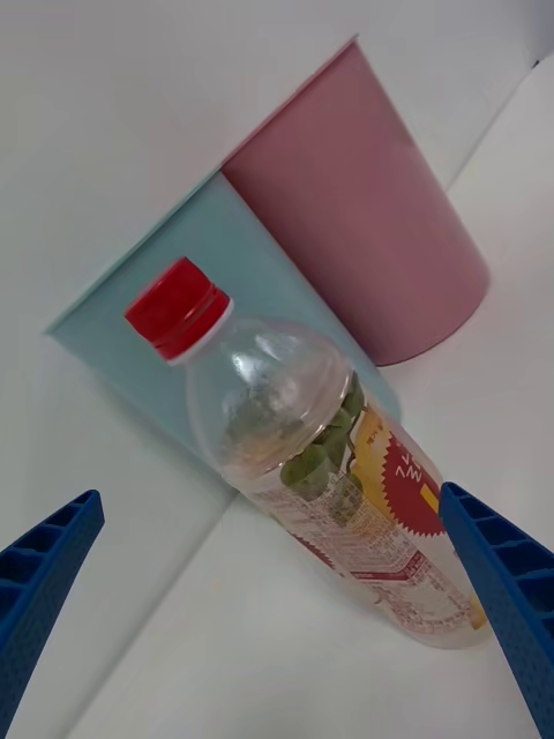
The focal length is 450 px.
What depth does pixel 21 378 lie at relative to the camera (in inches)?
13.48

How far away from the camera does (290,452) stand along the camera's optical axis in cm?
15.3

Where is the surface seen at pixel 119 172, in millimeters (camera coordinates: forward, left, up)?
(382, 132, 169)

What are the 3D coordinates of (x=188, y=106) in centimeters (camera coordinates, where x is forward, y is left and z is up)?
(41.5, 8.0, 24.4)

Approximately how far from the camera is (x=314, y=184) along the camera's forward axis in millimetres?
315

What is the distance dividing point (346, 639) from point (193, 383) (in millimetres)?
176

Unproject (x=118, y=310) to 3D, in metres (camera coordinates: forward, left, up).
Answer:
(0.244, 0.085, 0.033)

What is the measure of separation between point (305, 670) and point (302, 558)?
0.07 metres

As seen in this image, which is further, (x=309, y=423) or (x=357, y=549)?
(x=357, y=549)

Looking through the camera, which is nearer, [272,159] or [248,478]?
[248,478]

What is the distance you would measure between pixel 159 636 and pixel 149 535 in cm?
7.8

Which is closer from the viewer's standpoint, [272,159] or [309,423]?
[309,423]

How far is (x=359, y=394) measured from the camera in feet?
0.54

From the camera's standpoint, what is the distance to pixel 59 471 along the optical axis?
0.35 m

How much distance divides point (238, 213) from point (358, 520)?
0.632ft

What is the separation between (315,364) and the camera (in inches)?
6.25

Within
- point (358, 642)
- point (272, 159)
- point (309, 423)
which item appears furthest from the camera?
point (272, 159)

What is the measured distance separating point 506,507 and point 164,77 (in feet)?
1.43

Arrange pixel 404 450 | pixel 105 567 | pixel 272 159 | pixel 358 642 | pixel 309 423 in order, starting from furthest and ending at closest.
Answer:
pixel 105 567, pixel 272 159, pixel 358 642, pixel 404 450, pixel 309 423

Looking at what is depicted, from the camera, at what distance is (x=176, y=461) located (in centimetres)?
40.2

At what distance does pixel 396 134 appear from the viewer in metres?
0.33

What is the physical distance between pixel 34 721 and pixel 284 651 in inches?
8.89

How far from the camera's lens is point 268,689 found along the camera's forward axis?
25.6 cm
